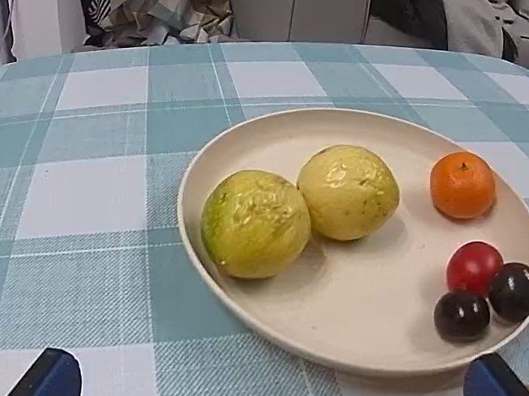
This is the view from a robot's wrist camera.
* **true width of the large green-yellow bumpy fruit at (252, 218) (metres):** 0.046
* **the large green-yellow bumpy fruit at (252, 218) depth from viewpoint (metres):** 0.186
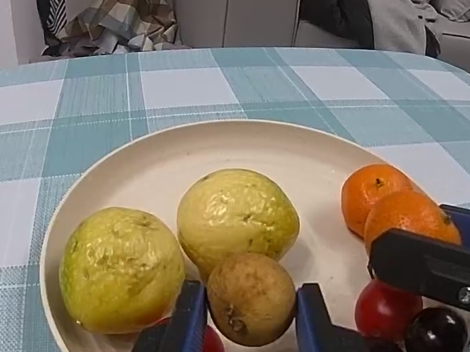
* **true width of the brown kiwi-like fruit (metres):** 0.025
* **the brown kiwi-like fruit depth from viewpoint (metres):** 0.111
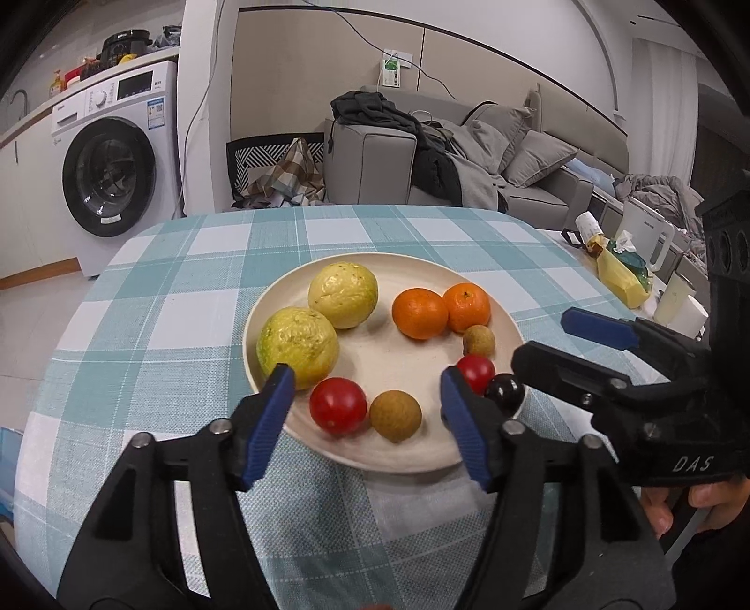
* **true width of the large orange at (420, 312) (metres):** 0.039
* **the cream plate depth from viewpoint (metres):** 0.195
